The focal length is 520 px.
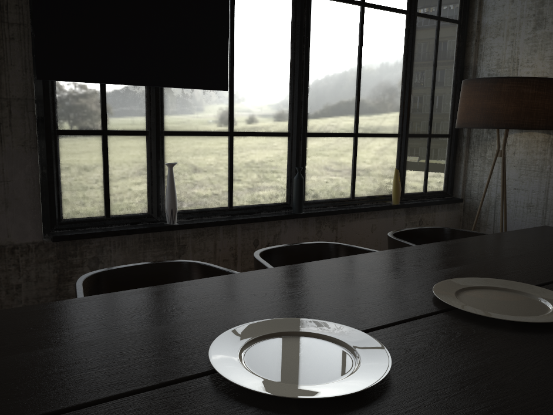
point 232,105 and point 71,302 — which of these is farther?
point 232,105

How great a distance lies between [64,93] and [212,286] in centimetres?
168

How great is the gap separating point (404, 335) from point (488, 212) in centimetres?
360

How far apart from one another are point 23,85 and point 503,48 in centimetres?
395

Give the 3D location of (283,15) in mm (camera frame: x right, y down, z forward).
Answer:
(53, -1399, 3834)

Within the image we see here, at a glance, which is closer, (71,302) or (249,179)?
(71,302)

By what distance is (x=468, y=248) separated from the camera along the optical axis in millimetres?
2990

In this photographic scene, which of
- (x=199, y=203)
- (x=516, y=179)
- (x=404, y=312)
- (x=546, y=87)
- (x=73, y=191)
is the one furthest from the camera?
(x=516, y=179)

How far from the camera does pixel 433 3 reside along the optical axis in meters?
4.66

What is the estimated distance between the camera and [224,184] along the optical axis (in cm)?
376

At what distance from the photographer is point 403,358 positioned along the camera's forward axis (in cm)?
154

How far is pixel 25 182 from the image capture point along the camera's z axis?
294cm

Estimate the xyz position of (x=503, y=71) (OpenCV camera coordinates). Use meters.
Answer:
(2.03, -1.22, 4.72)

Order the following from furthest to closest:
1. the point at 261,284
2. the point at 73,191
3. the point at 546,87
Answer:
the point at 546,87
the point at 73,191
the point at 261,284

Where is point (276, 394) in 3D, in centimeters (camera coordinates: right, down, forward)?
(0, 46, 126)

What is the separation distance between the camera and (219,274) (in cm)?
249

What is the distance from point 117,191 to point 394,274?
187 cm

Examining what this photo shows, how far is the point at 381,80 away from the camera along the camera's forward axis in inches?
176

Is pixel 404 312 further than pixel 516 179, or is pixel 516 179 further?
pixel 516 179

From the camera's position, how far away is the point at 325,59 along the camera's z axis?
410cm

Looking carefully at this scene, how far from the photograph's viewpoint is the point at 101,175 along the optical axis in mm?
3269

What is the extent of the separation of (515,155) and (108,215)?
3513mm

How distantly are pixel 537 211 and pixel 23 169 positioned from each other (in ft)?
13.2
